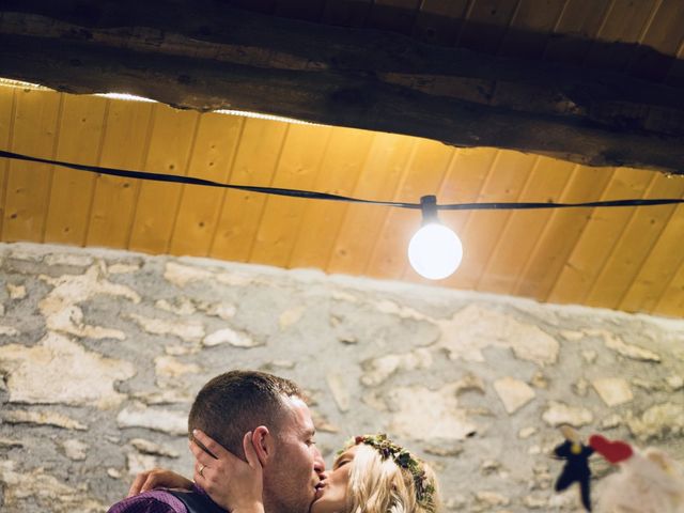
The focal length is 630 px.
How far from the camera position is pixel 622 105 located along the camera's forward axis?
2.52 metres

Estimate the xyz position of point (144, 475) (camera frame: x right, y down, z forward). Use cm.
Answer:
(-66, 74, 213)

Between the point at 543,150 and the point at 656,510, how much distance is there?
1884 millimetres

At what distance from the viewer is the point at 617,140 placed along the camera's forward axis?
2469 millimetres

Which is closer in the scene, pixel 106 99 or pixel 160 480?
pixel 160 480

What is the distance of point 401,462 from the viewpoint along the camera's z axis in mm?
2404

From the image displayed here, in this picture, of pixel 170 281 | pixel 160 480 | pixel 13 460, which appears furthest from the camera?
pixel 170 281

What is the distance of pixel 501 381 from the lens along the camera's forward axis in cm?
323

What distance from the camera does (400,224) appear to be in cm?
318

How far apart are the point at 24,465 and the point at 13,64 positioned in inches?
61.5

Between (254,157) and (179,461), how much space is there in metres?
1.39

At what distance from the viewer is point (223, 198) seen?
119 inches

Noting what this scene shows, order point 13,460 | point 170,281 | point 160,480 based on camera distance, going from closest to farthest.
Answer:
1. point 160,480
2. point 13,460
3. point 170,281

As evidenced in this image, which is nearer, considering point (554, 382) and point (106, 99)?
point (106, 99)

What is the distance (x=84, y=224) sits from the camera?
118 inches

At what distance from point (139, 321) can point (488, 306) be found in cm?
180

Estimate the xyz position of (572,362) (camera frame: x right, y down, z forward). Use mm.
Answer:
(1222, 564, 3348)

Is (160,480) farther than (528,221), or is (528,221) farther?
(528,221)

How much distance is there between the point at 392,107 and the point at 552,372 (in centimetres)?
177

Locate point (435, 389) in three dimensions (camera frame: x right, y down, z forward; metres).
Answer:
(0.47, 0.66, 3.14)

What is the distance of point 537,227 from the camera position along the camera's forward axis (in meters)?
3.26

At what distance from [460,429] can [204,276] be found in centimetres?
146

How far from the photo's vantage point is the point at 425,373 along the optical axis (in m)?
3.17
